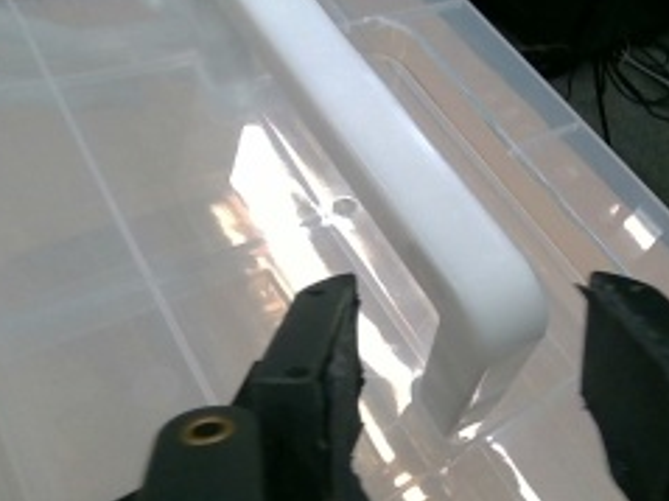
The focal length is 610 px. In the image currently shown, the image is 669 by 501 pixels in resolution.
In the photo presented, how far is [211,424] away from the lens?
0.233ft

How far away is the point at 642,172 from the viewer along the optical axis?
143.1 centimetres

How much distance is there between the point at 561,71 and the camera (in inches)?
61.88

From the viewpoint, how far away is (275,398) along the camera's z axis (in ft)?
0.24

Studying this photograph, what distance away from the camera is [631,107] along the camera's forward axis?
1.57 meters

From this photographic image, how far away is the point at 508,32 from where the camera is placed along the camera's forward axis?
63.02 inches

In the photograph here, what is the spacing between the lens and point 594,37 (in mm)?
1509
